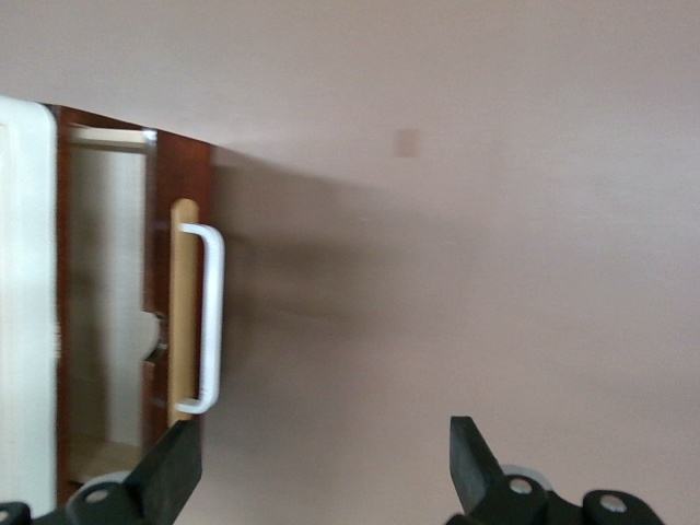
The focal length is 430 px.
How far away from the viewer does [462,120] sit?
1.425 feet

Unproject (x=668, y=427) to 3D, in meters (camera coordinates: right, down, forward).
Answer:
(0.328, 0.165, 0.439)

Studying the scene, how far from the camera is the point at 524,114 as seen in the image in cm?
42.1

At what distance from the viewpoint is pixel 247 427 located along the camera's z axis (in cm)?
55.6

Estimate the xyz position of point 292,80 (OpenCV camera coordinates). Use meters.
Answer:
(-0.067, -0.208, 0.467)

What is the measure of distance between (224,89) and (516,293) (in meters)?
0.399

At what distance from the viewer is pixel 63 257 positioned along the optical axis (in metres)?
0.337

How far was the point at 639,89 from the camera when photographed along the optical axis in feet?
1.296

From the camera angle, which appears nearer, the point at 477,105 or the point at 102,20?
the point at 477,105

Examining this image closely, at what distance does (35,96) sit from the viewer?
21.46 inches

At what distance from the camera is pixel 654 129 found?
0.397 metres

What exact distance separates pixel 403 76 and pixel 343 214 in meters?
0.158

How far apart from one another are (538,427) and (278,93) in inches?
18.57

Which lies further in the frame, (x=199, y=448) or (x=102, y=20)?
(x=102, y=20)

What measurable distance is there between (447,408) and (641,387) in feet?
0.659

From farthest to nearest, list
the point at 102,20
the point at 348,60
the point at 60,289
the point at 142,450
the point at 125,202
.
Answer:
the point at 102,20 → the point at 348,60 → the point at 142,450 → the point at 125,202 → the point at 60,289

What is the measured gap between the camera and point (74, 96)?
0.532 metres

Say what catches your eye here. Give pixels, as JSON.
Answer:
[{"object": "white handle", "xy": [209, 317]}]
